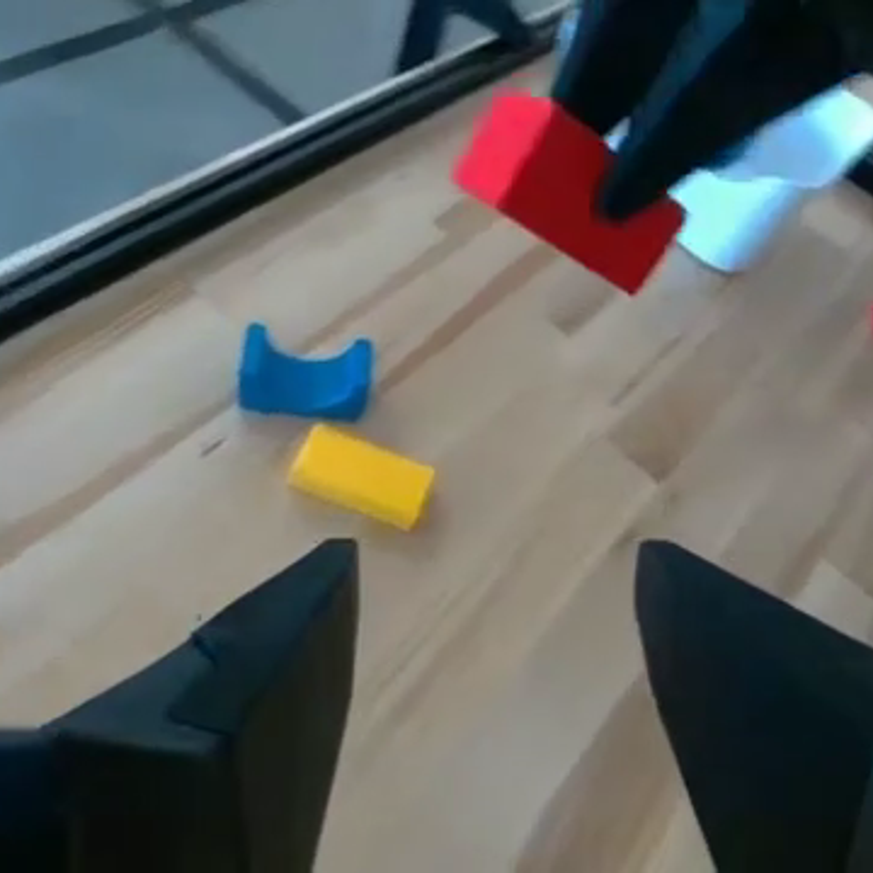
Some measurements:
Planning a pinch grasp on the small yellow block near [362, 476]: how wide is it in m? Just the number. 0.031
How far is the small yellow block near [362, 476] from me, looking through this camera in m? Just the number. 0.360
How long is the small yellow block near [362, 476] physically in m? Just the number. 0.061
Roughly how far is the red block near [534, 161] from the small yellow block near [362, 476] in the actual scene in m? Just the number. 0.191
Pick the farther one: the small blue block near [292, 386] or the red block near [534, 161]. small blue block
